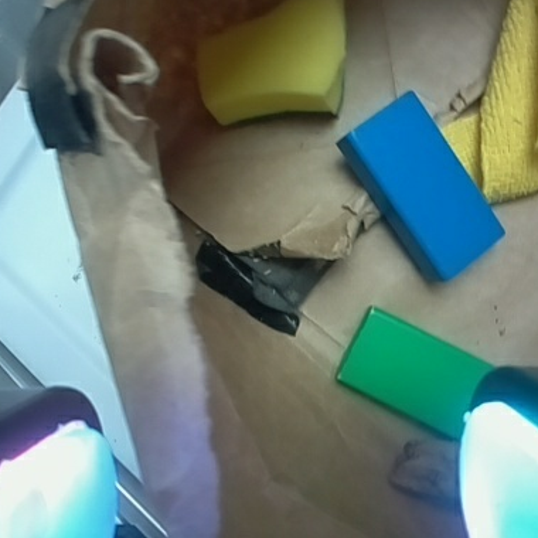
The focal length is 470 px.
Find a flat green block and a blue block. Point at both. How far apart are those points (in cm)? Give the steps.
Flat green block: at (412, 374), depth ~ 16.1 cm
Blue block: at (421, 184), depth ~ 15.5 cm
Difference across the image ~ 6.5 cm
Depth difference = 16.1 - 15.5 = 0.6 cm
Straight-line distance = sqrt(difference across the image**2 + depth difference**2) = sqrt(6.5**2 + 0.6**2) = 6.5 cm
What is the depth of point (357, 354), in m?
0.164
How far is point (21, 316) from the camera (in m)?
0.206
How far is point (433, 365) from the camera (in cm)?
16.0
